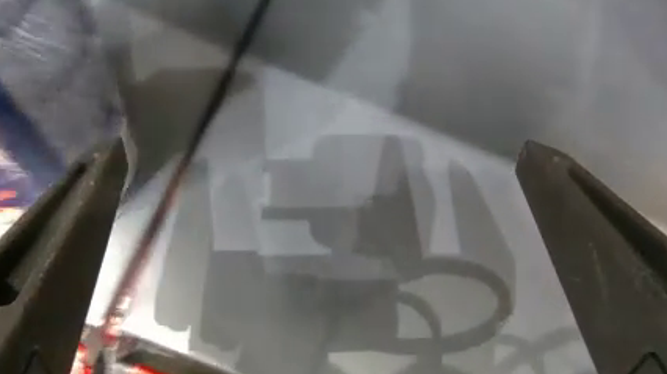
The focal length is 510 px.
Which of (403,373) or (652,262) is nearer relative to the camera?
(652,262)

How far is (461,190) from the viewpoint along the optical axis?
236 millimetres

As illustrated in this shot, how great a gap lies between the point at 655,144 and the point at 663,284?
0.208 meters

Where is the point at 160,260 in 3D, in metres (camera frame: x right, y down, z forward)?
(-0.070, 0.030, 0.202)

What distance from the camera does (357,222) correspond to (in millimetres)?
224

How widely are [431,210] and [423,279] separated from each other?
3.0 cm

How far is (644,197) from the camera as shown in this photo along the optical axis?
0.827 ft

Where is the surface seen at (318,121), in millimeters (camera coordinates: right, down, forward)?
(-8, -30, 232)

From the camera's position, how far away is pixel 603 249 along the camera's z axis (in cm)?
9.2

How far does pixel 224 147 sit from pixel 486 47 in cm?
13.8

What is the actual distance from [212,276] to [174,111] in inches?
2.92

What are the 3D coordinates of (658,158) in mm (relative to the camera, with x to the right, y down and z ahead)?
(155, -14, 259)

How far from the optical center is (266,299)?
208 millimetres

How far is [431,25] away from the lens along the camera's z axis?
0.254 m

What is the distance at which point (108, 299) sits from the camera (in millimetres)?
195

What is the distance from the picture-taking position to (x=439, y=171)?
0.237 metres

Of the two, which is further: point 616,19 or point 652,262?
point 616,19

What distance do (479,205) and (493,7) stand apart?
0.344 ft

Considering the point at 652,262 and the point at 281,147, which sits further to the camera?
the point at 281,147

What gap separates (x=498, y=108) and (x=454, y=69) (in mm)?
28

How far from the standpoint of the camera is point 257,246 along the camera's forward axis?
0.212 m
